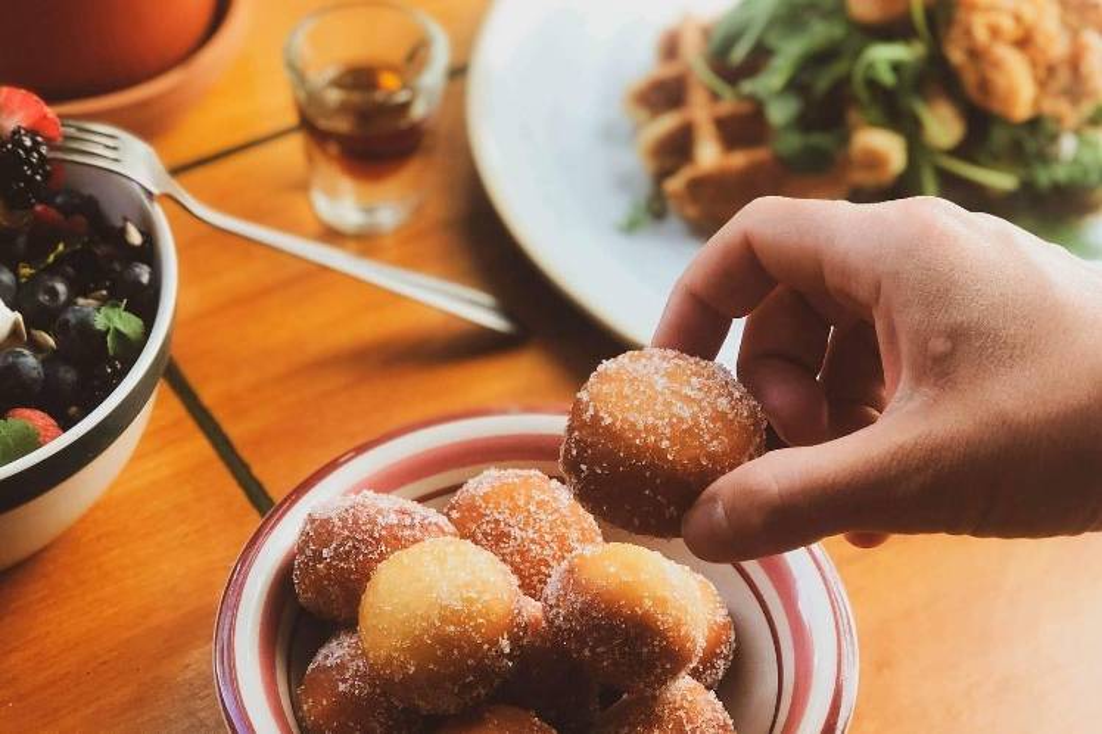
Query: Ignore everything else; how wide is the golden brown doughnut located at (x=656, y=437) in centimetres? No need to be exact. Leave out the unit.
Result: 5
Query: closest to cam between the metal fork and the golden brown doughnut located at (x=656, y=437)?
Result: golden brown doughnut
Query: What is the distance between the metal fork located at (x=329, y=257) and the golden brown doughnut located at (x=656, y=437), measured point to point in centimetres? No need to be exact. Leave out the unit.
Result: 18
